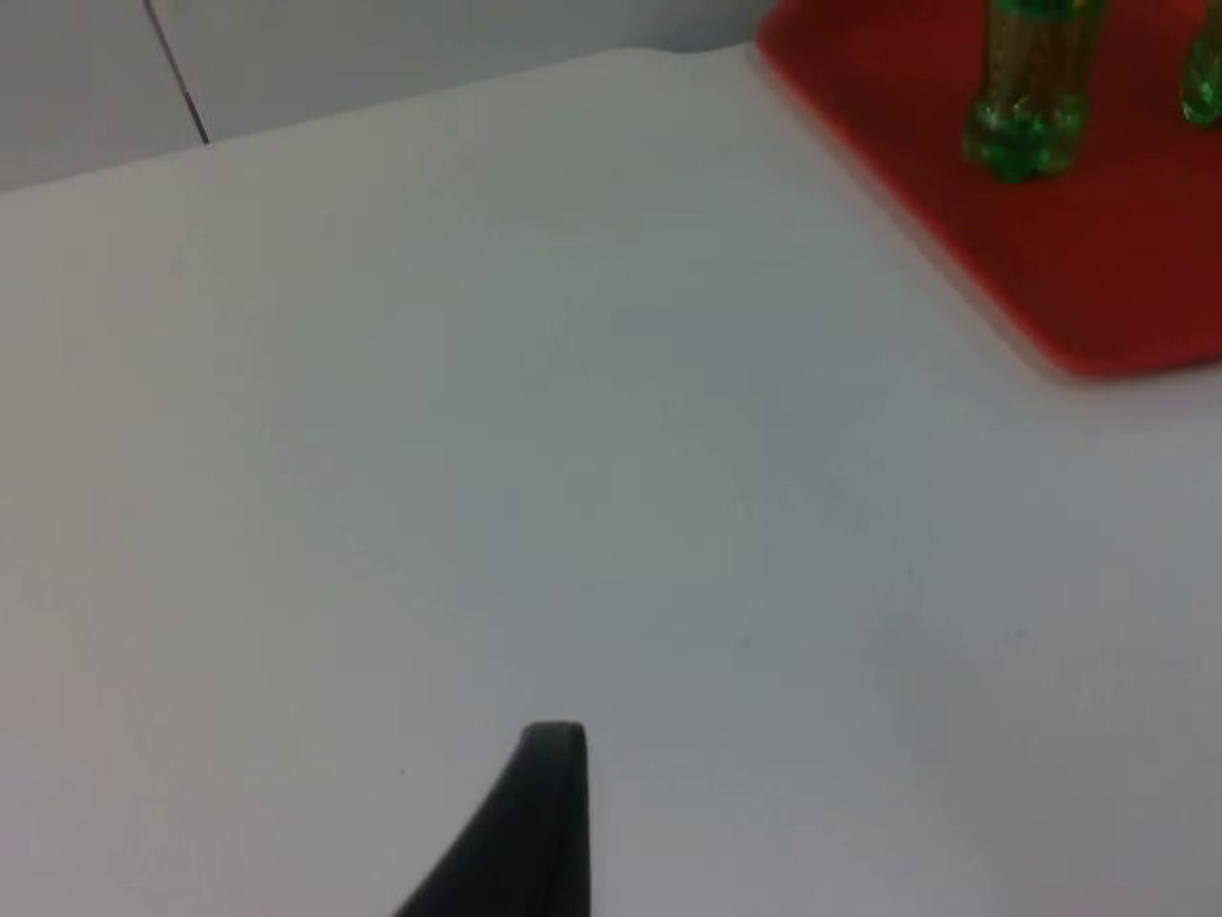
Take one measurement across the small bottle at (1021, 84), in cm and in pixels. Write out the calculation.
True size ≈ 5.3 cm
Edge pixels: (983, 79), (1087, 95)
Size in the image = √((1087 - 983)² + (95 - 79)²) = 105 px
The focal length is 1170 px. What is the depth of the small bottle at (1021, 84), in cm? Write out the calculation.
Distance = focal length · true size / size in the image = 1170 · 5.3 / 105 = 59.1 cm
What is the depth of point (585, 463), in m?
0.53
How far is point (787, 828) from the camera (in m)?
0.41
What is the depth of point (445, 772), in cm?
43.6
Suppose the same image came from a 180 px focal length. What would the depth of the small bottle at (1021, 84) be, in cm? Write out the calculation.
Distance = focal length · true size / size in the image = 180 · 5.3 / 105 = 9.1 cm
